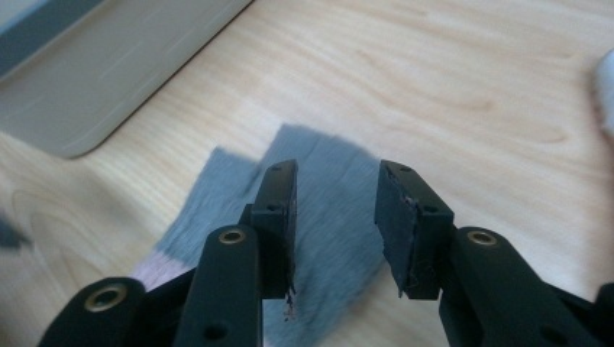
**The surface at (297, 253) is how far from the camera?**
6.3 in.

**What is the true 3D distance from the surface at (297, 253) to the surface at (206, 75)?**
6.3 in.

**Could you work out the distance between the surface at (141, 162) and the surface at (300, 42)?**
5.8 in.

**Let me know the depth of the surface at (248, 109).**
8.7 in.

